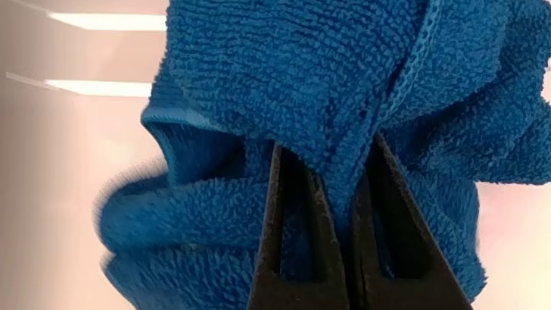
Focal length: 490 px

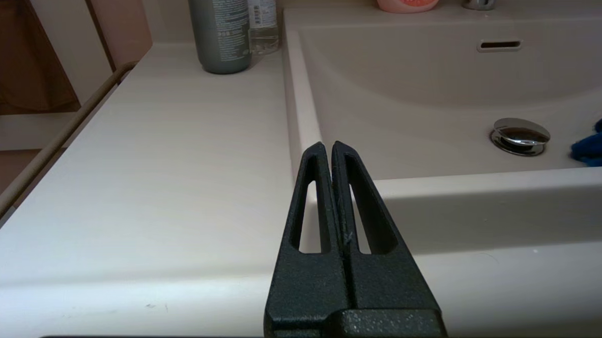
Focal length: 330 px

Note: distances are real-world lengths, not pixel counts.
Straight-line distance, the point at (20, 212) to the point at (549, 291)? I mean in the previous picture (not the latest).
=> Around 276 mm
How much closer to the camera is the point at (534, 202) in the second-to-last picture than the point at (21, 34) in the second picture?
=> 269 mm
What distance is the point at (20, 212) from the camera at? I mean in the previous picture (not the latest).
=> Around 259 mm
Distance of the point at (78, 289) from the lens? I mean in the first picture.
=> Around 258 mm
